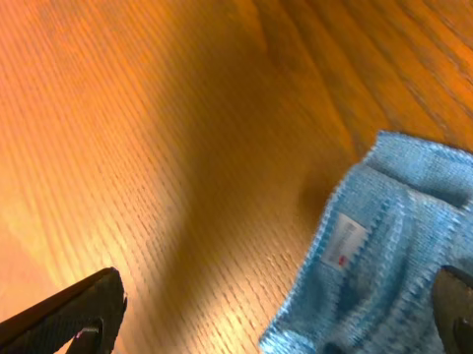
### Operator question: how far should I jog the arm left/right and up/down to center on the cloth seen at (432, 207), in cm?
6.6 cm right / 0.4 cm up

### What's the spacing between the jaw tips and the small white tag seen at (349, 235), in cm?
Around 5.8 cm

### Distance from the jaw tips to the cloth seen at (432, 207) along the approach axis, in cm?
Around 4.4 cm

